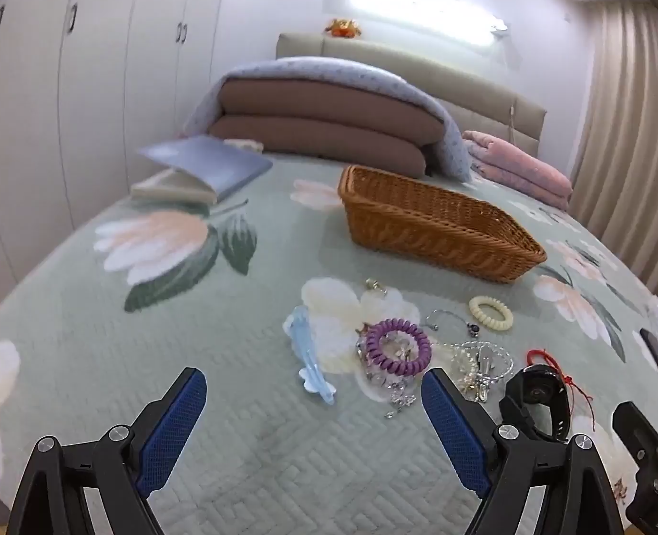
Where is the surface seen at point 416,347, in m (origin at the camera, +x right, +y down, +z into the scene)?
(0.069, 0.062, 0.218)

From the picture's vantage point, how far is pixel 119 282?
0.23 metres

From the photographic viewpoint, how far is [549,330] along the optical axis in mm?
275

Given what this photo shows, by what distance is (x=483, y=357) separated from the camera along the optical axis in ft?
0.74

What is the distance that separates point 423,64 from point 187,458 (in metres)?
1.99

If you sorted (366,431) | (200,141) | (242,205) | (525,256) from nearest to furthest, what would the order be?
(366,431), (525,256), (242,205), (200,141)

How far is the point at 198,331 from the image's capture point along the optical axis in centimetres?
20.1

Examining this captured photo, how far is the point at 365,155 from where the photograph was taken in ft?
2.43

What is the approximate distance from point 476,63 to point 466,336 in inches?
84.11

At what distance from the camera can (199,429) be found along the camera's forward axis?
139 mm

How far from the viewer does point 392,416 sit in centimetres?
16.9

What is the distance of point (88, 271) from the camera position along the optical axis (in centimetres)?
23.0

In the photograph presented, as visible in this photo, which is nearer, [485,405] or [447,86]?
[485,405]

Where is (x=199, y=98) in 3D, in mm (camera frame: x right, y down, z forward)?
(-845, -1152, 1600)

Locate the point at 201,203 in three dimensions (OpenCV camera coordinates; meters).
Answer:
(-0.182, -0.095, 0.393)

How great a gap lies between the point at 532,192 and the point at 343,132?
1.11 m

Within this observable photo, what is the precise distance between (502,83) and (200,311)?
2.32 meters

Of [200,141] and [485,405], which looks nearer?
[485,405]

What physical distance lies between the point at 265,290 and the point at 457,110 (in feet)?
6.06

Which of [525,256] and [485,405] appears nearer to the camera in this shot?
[485,405]

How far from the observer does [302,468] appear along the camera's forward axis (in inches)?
5.24

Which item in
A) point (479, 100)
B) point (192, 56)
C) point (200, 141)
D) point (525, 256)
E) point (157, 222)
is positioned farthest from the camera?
point (479, 100)
